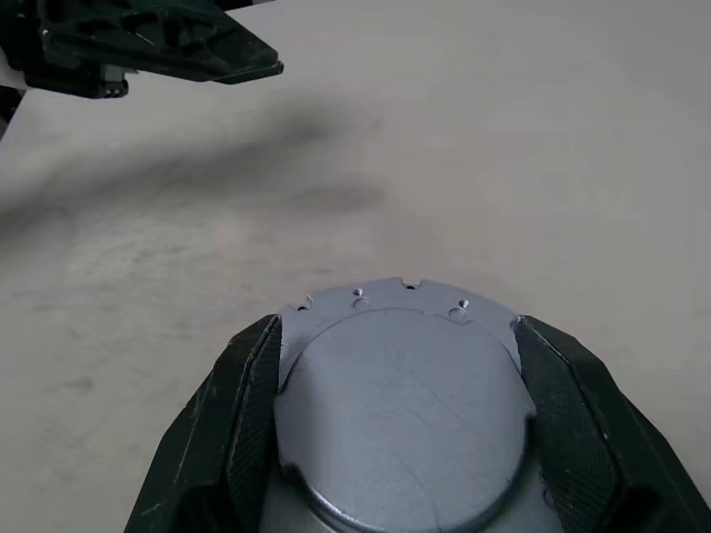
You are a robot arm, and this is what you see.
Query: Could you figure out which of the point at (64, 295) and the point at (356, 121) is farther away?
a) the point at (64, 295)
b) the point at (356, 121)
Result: b
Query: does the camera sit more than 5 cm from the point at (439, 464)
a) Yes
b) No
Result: a
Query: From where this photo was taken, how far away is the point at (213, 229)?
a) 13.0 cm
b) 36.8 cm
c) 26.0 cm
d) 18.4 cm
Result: d
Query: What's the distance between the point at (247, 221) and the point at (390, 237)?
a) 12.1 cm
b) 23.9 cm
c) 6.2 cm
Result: c
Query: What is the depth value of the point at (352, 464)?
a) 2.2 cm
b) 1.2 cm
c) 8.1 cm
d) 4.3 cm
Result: c
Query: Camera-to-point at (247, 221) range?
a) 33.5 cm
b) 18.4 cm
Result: b
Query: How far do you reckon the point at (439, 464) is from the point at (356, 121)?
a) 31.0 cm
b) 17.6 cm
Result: b
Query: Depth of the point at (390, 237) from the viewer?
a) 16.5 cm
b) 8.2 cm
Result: a
